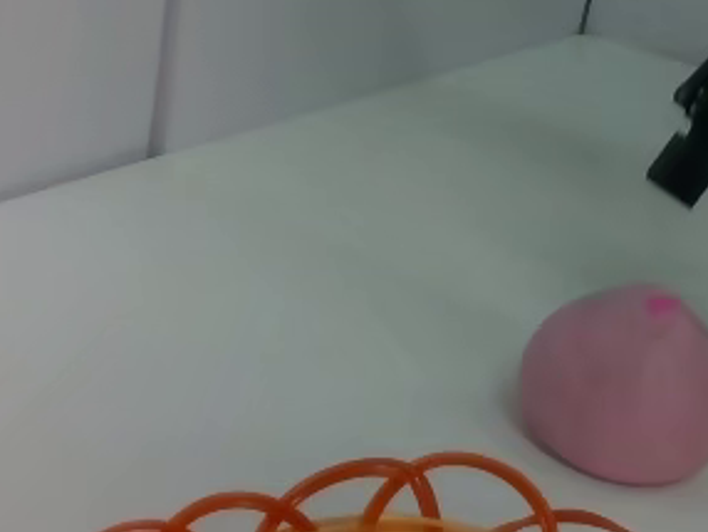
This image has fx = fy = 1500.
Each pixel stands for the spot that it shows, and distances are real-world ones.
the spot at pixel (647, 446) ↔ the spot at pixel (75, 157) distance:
262 mm
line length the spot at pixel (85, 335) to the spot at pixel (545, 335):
143 mm
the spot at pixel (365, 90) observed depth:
736 mm
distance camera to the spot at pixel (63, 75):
560 mm
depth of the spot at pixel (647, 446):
429 mm
